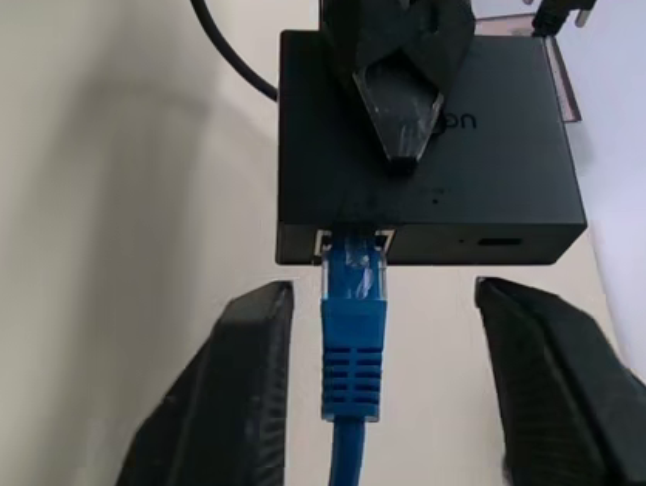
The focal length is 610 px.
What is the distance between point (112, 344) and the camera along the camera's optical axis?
199 millimetres

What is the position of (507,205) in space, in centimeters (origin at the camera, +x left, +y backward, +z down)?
(-3.3, -11.0, -0.7)

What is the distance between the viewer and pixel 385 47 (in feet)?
0.36

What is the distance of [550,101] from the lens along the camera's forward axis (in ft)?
0.39

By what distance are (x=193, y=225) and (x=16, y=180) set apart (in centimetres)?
7.7

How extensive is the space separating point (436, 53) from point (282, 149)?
3.3 centimetres

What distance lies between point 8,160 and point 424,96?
146mm

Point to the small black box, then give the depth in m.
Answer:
(489,169), 0.112 m

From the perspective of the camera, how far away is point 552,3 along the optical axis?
0.580 feet

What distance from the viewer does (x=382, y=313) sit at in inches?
3.87

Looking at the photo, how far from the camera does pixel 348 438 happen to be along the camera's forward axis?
0.343 ft

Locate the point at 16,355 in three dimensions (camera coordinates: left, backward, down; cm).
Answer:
(8.7, -17.1, 3.2)

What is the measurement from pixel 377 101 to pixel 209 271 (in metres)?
0.16

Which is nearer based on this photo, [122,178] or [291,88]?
[291,88]

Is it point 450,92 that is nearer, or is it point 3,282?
point 450,92

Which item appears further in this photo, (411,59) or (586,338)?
(411,59)

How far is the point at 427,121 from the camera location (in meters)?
0.11

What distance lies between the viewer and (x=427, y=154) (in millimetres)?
112
